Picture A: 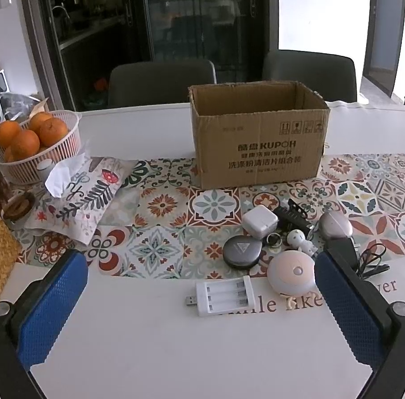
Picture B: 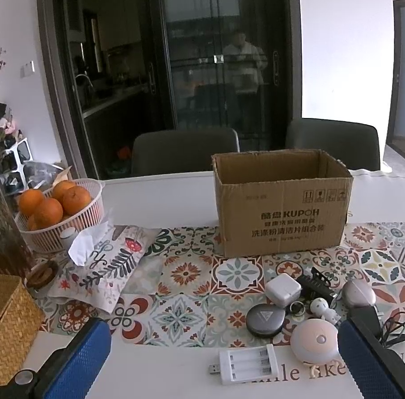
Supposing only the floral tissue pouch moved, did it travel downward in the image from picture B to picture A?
no

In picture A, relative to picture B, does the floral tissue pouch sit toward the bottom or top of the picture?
top

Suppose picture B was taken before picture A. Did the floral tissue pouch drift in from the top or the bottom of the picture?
the bottom

